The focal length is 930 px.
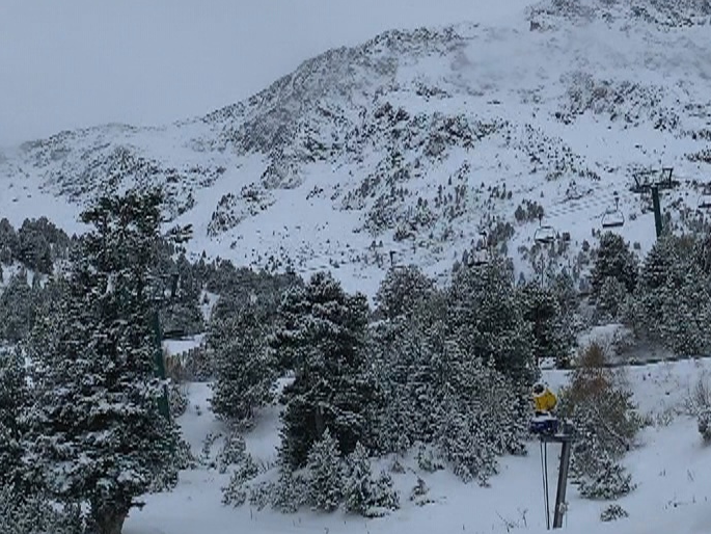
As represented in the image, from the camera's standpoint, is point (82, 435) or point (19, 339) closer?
point (82, 435)

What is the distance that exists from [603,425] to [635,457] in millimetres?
1757

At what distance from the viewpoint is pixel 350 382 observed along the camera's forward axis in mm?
31782

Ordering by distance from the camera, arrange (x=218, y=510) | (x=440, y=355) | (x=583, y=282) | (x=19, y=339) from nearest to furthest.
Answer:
(x=218, y=510) → (x=440, y=355) → (x=19, y=339) → (x=583, y=282)

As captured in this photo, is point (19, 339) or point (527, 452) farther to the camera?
point (19, 339)

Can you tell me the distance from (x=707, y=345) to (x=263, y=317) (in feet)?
62.9

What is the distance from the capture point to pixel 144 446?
25.0 meters

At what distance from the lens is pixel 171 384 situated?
3968 cm

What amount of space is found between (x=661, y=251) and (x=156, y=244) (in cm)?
3244

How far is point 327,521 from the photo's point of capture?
94.3 feet

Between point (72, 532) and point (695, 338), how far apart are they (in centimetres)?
2725

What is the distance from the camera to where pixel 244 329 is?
39.1 m

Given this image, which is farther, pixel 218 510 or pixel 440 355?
pixel 440 355

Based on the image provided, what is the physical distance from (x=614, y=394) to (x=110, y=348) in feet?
59.7

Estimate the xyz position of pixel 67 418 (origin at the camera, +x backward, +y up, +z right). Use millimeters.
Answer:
(-24958, -4229, -8050)

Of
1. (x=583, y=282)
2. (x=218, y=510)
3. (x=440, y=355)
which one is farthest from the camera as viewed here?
(x=583, y=282)

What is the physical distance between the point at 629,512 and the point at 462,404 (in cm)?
1129

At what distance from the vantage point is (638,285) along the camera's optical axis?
53.2 metres

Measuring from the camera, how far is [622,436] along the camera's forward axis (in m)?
33.3

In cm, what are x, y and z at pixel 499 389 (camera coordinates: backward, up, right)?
(-3578, -449, 499)

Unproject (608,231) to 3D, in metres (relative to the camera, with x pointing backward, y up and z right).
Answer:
(-74.57, 2.50, 17.82)

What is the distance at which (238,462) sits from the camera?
34.3 m

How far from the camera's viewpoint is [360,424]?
3171 centimetres
